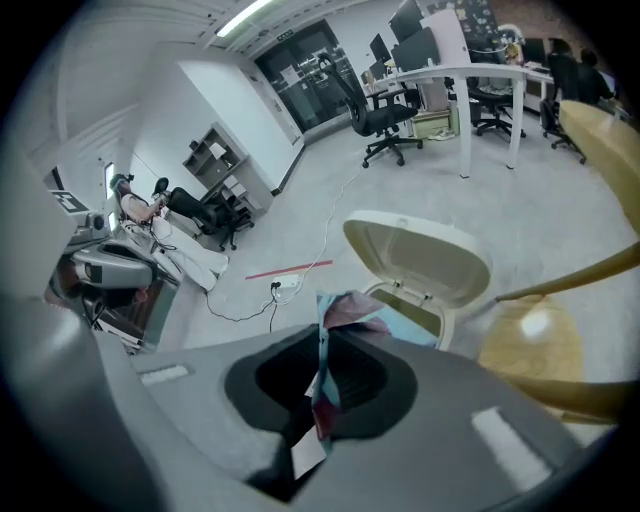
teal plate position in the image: Not in view
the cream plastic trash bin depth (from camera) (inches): 6
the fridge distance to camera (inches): Not in frame
